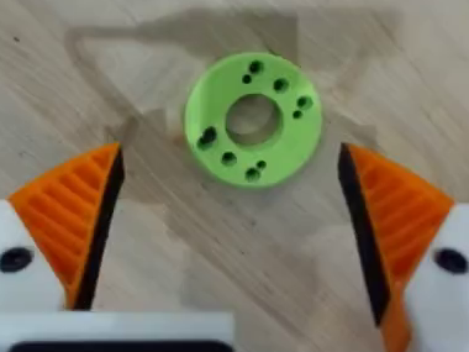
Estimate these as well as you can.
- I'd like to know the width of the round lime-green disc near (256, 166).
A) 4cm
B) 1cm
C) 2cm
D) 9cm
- D
